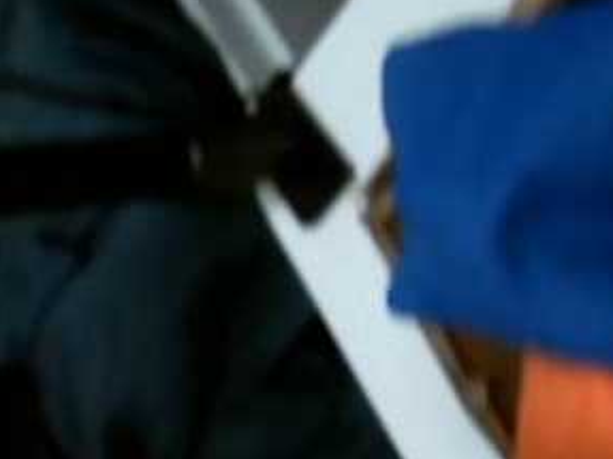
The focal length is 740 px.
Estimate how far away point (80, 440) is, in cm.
50.0
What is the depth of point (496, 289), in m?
0.145
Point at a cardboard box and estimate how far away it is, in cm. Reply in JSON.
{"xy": [470, 363], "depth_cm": 18.9}
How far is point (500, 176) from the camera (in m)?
0.138
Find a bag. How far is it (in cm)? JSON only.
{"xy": [575, 193], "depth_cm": 13.3}
